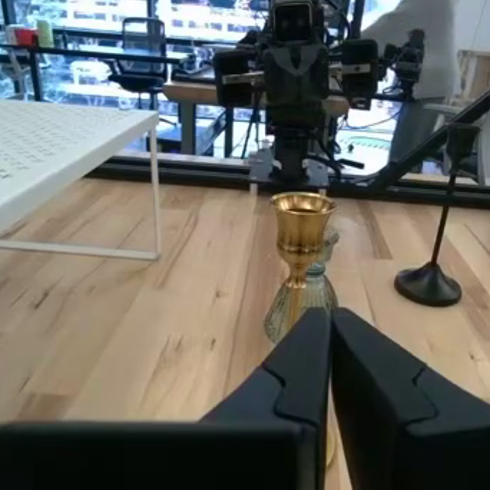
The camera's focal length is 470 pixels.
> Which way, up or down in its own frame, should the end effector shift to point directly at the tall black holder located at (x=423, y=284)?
Move down.
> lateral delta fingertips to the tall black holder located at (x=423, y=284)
Approximately 13.0 cm right.
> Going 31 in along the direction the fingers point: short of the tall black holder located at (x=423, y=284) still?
no
